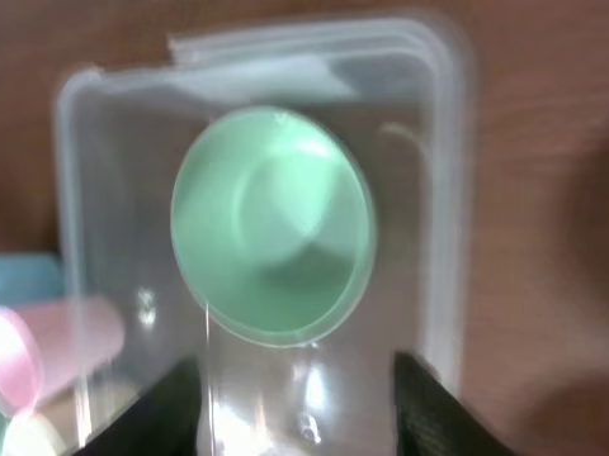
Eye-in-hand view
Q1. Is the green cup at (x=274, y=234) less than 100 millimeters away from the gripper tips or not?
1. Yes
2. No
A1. 2

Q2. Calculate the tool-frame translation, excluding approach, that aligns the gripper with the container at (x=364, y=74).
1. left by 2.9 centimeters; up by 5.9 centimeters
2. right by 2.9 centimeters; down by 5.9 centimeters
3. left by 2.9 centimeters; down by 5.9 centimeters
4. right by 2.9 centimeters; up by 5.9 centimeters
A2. 4

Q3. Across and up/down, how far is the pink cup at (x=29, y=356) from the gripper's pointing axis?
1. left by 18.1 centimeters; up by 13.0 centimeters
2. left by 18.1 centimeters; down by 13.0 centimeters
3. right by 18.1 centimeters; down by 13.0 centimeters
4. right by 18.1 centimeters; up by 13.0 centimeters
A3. 2

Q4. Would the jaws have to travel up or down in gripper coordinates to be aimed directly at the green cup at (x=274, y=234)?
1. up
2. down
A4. 2

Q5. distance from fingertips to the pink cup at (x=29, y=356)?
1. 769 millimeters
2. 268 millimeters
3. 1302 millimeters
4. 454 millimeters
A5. 2

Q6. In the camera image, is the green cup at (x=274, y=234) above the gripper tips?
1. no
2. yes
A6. 2

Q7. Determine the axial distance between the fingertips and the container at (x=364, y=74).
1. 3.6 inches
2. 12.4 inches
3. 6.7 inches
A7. 1

